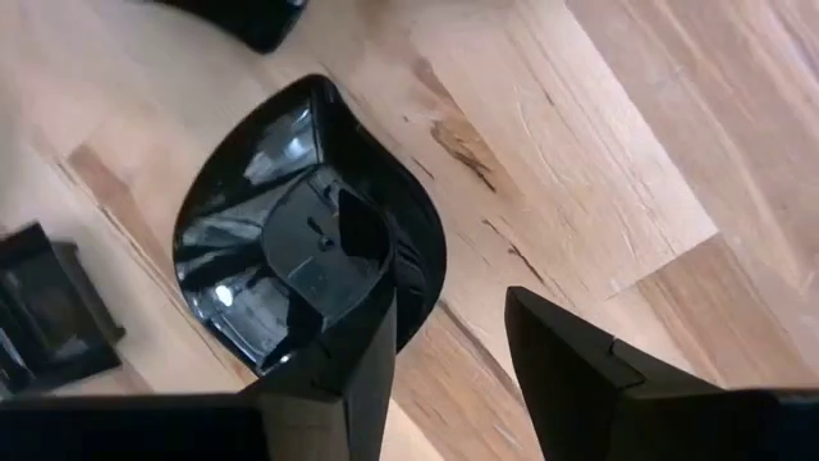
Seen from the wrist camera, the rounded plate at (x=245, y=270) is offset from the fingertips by 6.7 cm left.
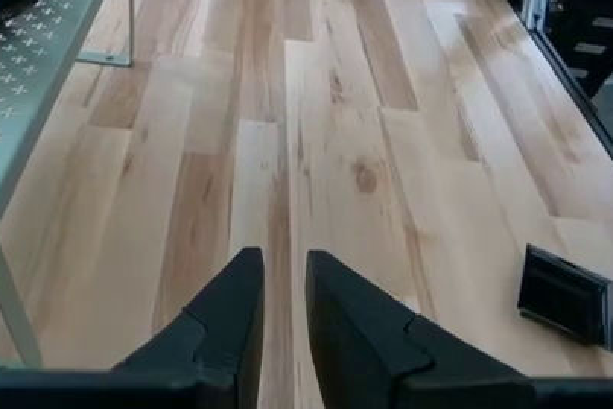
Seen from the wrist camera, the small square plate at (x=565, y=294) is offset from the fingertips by 21.3 cm right.
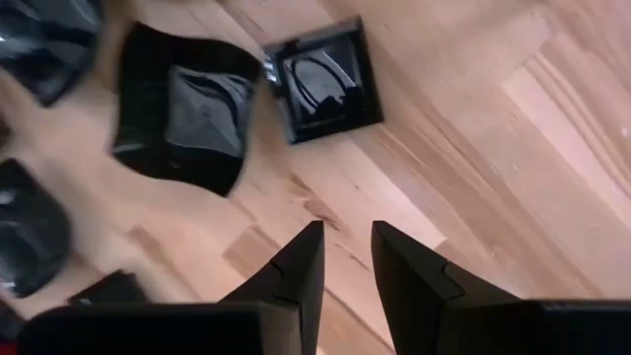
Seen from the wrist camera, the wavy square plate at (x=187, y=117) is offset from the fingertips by 9.9 cm left.
